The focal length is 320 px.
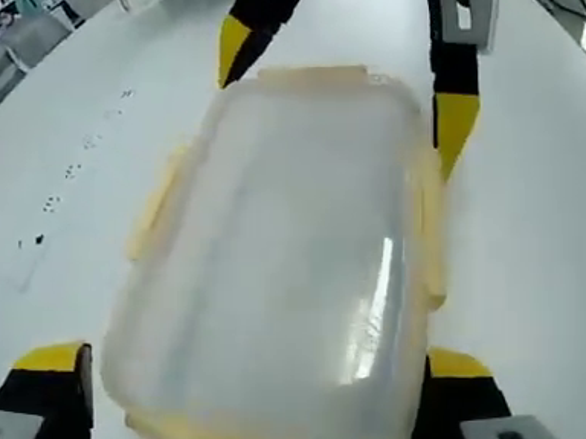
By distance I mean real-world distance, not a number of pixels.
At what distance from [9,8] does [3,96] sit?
1897mm

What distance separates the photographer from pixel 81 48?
55.0cm

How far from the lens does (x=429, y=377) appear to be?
10.5cm

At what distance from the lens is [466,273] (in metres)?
0.164

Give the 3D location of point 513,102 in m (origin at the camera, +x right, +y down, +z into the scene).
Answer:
(0.201, -0.098, 0.226)

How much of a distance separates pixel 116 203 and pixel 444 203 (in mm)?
248

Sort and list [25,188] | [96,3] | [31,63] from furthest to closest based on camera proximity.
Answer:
[31,63] > [96,3] > [25,188]

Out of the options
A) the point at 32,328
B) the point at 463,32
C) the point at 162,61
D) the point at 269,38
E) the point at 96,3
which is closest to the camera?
the point at 463,32

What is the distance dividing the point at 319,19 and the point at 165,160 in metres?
0.270

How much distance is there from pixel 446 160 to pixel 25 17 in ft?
9.105

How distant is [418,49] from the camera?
285 millimetres

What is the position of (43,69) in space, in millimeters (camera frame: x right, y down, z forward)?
(-619, -375, 566)

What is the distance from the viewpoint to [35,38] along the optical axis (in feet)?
4.777

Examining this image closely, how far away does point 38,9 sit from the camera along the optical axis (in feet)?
4.769

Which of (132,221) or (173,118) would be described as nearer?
(132,221)

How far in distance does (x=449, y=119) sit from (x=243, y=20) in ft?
0.389

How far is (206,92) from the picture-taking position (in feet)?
0.993

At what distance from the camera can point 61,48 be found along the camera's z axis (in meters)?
0.627

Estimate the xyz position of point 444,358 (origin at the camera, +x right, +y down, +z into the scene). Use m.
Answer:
(0.064, 0.058, 0.115)

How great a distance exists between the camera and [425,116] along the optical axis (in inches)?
9.12

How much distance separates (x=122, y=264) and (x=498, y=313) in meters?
0.243

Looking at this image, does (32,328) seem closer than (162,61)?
Yes

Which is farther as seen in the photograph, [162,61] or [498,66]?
[162,61]
